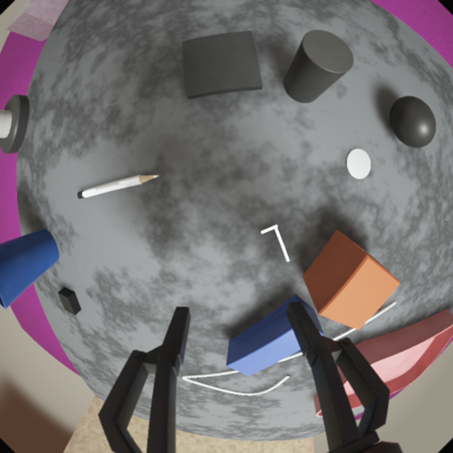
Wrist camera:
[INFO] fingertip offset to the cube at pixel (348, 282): right 0.066 metres / up 0.027 metres / back 0.014 metres
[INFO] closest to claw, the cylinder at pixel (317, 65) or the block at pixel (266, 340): the block
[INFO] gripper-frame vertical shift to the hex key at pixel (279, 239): up 0.038 metres
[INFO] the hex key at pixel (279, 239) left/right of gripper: right
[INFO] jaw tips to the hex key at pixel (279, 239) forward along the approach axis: 0.037 metres
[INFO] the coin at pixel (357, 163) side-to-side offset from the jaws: right 0.094 metres
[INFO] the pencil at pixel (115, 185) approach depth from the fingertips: 0.049 metres
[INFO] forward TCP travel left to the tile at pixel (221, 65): 0.036 metres
